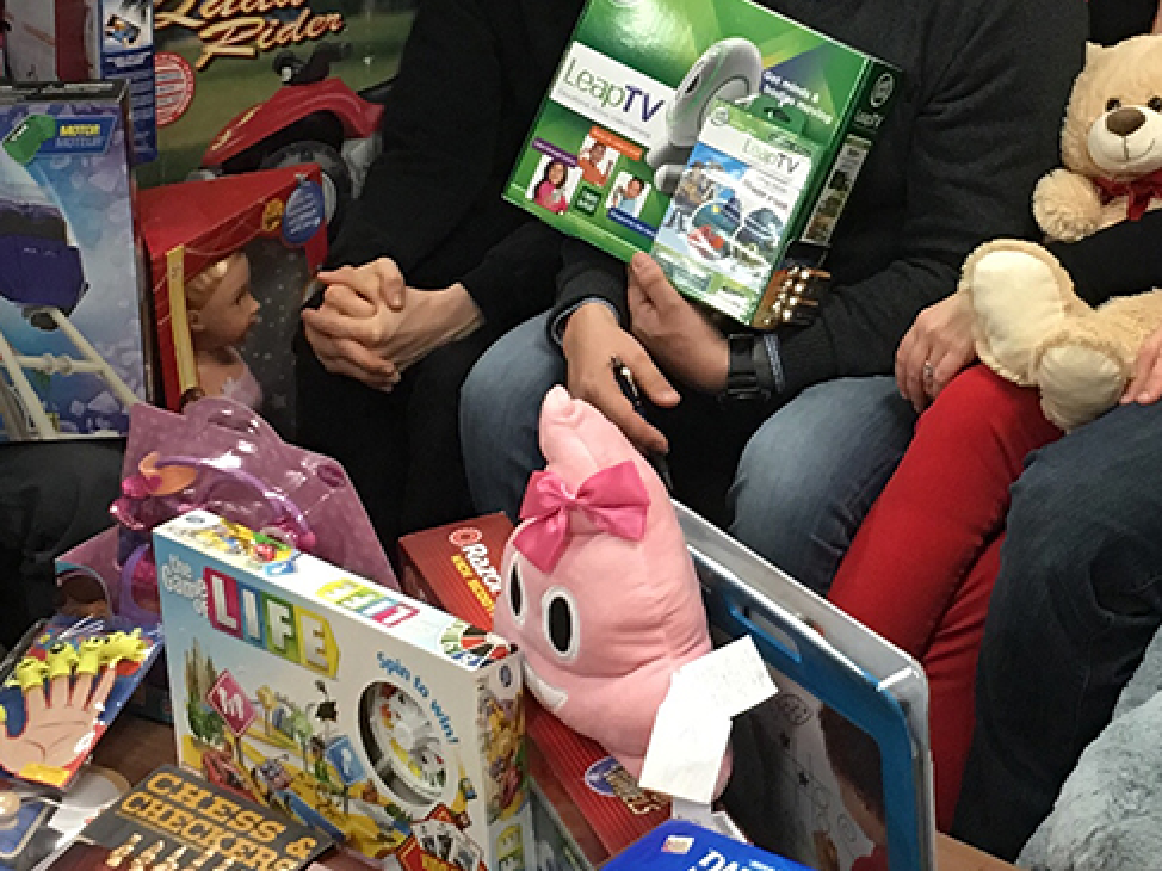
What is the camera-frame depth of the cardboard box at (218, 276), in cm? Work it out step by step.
Edges: (264, 171), (264, 413)
Physical size across the line of sight ~ 33.1 cm
Size in the image = 413 - 171 = 242 px
Focal length ~ 2400 px
Depth = focal length * physical size / size in the image = 2400 * 33.1 / 242 = 328.3 cm
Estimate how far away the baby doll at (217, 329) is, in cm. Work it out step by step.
Edges: (238, 250), (245, 406)
Physical size across the line of sight ~ 21.2 cm
Size in the image = sqrt((245 - 238)**2 + (406 - 250)**2) = 156 px
Depth = focal length * physical size / size in the image = 2400 * 21.2 / 156 = 326.2 cm
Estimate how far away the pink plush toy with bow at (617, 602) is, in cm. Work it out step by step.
Edges: (553, 389), (641, 771)
Physical size across the line of sight ~ 30.1 cm
Size in the image = sqrt((641 - 553)**2 + (771 - 389)**2) = 392 px
Depth = focal length * physical size / size in the image = 2400 * 30.1 / 392 = 184.3 cm
